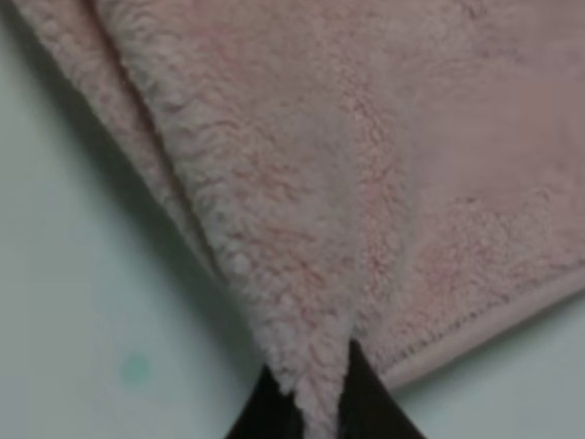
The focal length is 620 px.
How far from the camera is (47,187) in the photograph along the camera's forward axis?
16.2cm

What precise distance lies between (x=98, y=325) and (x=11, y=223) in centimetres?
3.4

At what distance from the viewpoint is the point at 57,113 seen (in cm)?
16.2

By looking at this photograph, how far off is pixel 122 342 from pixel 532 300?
11.3 centimetres

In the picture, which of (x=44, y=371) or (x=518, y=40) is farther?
(x=518, y=40)

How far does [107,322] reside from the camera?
165mm

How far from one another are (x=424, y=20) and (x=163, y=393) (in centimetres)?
12.8

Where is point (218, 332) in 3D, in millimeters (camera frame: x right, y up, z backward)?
(-20, -31, -169)

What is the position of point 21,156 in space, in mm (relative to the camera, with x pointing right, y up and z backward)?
(-69, 16, -161)

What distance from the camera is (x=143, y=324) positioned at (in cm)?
16.6

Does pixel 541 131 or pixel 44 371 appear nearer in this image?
pixel 44 371

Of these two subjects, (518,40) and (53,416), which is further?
(518,40)

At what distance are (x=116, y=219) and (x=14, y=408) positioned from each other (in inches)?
2.16

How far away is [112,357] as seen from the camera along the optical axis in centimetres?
16.5

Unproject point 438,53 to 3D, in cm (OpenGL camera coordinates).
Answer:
(4.3, 4.8, -18.4)

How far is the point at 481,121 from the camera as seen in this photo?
0.184 m

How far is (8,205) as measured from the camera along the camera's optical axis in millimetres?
161

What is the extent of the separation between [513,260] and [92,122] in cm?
12.0

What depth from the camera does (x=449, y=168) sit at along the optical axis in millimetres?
181

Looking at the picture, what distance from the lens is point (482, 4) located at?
0.187m

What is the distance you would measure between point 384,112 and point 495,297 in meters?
0.060
